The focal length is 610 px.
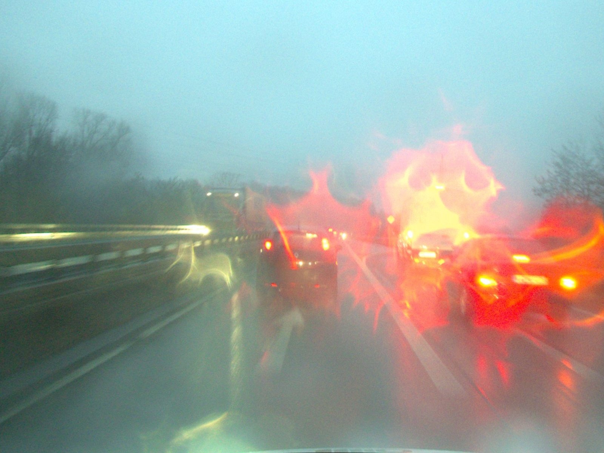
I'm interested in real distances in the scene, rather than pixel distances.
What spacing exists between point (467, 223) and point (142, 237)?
10.5 m

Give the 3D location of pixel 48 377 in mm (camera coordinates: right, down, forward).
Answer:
(-2435, 1386, 6001)

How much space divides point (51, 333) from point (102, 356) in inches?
26.8

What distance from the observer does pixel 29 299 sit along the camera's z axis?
23.3 ft

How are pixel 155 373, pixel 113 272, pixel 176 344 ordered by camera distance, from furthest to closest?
pixel 113 272, pixel 176 344, pixel 155 373

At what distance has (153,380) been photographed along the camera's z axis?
596cm

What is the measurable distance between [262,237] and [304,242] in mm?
777

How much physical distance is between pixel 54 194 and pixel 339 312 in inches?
1550

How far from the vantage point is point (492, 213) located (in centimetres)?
892

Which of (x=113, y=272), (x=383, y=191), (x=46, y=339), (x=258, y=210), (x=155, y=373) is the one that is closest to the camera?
(x=155, y=373)

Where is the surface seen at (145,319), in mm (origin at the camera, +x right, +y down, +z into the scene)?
(-2338, 1327, 9286)

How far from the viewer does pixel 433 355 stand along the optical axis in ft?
23.2

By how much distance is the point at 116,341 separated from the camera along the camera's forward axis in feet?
25.1

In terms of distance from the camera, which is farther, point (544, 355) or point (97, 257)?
point (97, 257)

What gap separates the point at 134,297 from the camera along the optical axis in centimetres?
1052

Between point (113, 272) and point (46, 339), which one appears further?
point (113, 272)

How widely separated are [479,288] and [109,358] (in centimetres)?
521

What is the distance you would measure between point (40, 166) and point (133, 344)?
39935 millimetres

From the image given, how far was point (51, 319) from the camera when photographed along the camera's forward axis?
27.2 feet

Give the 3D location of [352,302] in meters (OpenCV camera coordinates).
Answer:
(0.93, 1.34, 11.15)

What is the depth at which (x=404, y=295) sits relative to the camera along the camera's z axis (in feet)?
61.8

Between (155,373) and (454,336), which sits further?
(454,336)

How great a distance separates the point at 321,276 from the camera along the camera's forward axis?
36.3ft
